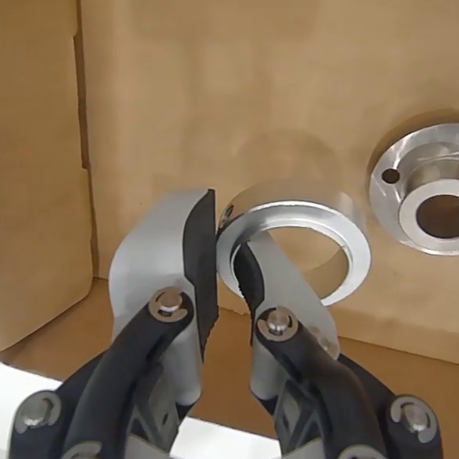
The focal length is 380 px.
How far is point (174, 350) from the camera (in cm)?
8.3
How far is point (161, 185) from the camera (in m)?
0.175
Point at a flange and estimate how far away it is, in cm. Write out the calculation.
Location: (451, 187)
Edges: (453, 123), (453, 254)
Apparent size = 254 - 123 = 131 px
Physical size: about 4.6 cm
Depth = focal length * physical size / apparent size = 380 * 4.6 / 131 = 13.3 cm
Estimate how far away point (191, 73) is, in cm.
14.7
